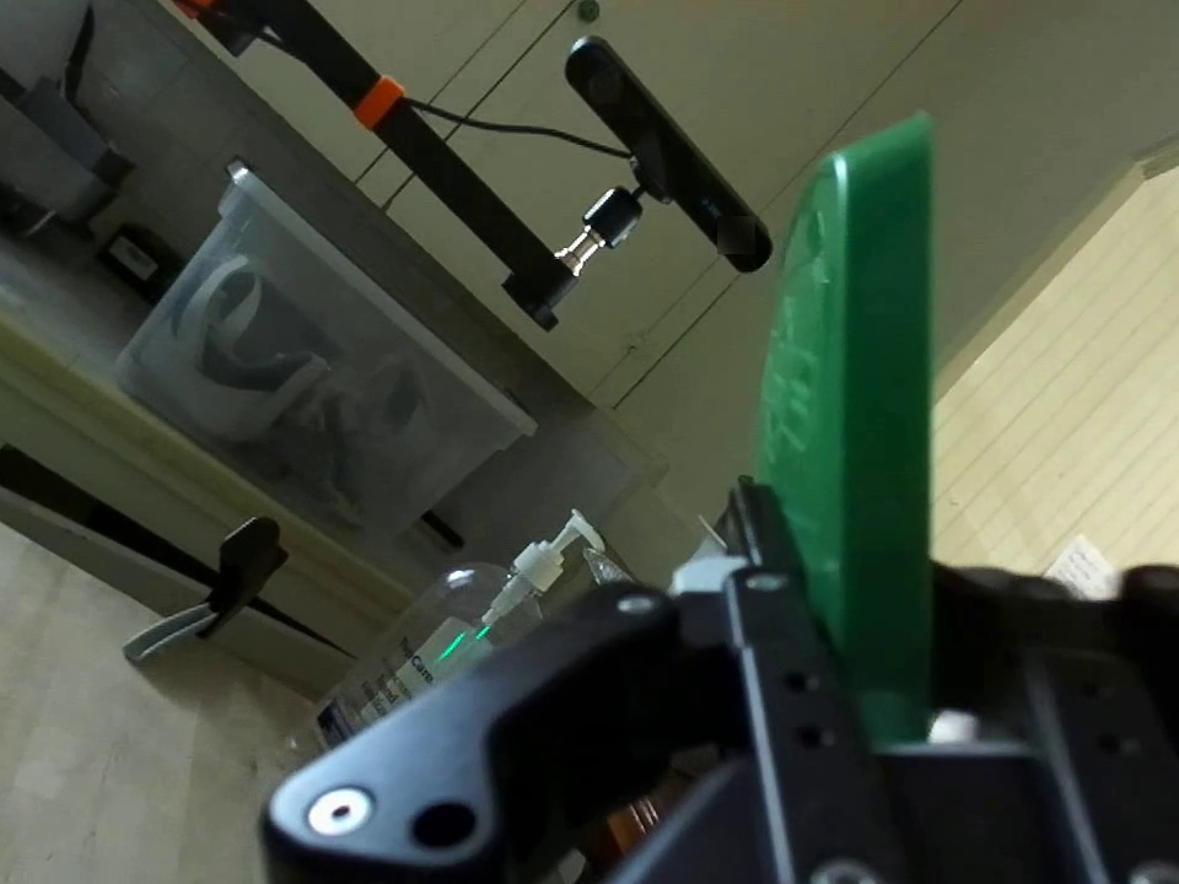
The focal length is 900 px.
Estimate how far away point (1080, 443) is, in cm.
225.7
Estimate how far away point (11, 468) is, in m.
0.903
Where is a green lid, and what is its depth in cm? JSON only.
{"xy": [848, 372], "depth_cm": 12.0}
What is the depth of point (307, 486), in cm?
106.1
